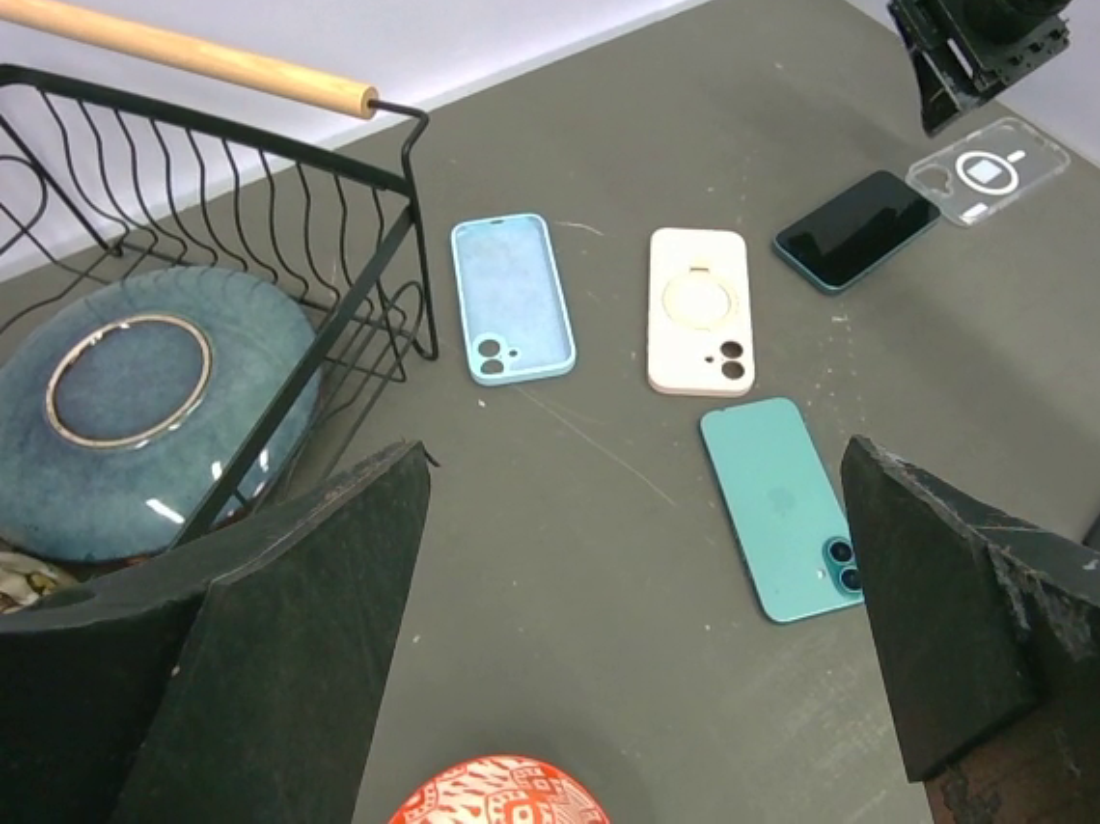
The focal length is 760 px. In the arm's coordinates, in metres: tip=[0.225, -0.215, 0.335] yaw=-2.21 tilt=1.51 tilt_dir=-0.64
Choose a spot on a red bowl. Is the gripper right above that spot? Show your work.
Red bowl: pixel (498, 790)
Spot straight below the gripper: (612, 752)
Offset right in the picture ≈ -0.053 m
Offset up in the picture ≈ -0.024 m
Picture right, in the arm's axes = (cos(yaw), sin(yaw)) = (cos(-2.21), sin(-2.21)) = (-0.597, -0.803)
Picture up, in the arm's axes = (-sin(yaw), cos(yaw)) = (0.803, -0.597)
Move = offset right · picture right + offset up · picture up = -0.053 · (-0.597, -0.803) + (-0.024) · (0.803, -0.597) = (0.012, 0.057) m
Goal = tip + move = (0.225, -0.215) + (0.012, 0.057) = (0.237, -0.158) m
Distance to move = √(0.012² + 0.057²) = 0.058 m
Lined up (within 0.02 m)? 0.058 ≥ 0.02, so no
